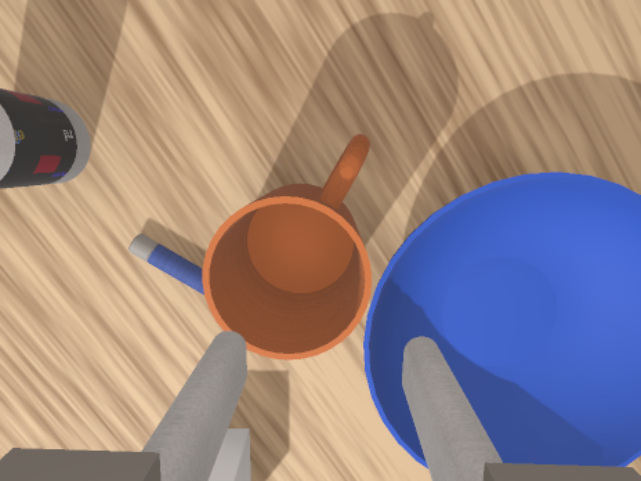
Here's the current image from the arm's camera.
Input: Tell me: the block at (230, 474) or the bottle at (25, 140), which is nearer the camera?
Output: the bottle
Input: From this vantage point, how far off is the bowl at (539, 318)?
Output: roughly 28 centimeters
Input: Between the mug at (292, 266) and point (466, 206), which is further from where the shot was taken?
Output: the mug at (292, 266)
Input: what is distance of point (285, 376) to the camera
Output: roughly 30 centimeters
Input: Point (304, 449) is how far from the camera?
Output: roughly 31 centimeters
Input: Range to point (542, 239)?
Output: roughly 27 centimeters
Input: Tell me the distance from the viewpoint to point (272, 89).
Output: roughly 26 centimeters
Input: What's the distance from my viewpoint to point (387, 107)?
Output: roughly 26 centimeters
